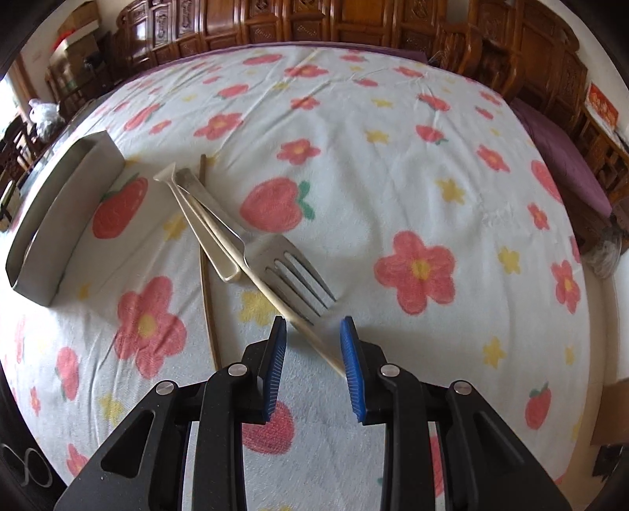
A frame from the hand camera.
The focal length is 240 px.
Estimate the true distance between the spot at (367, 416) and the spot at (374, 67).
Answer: 45 cm.
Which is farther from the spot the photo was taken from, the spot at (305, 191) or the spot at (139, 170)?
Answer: The spot at (139, 170).
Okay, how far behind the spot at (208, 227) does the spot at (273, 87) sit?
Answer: 10 cm.
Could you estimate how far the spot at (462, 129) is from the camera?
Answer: 22 cm.
